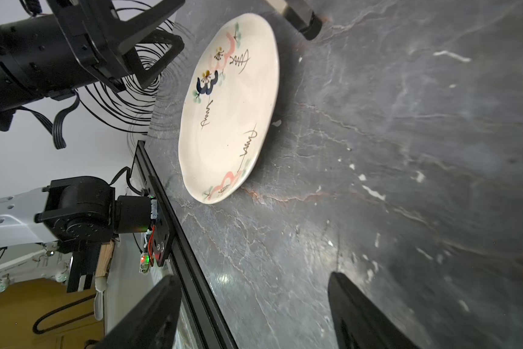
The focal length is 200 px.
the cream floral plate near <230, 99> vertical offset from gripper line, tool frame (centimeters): 4.7 up
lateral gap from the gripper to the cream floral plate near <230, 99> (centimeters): 2.4 to the left
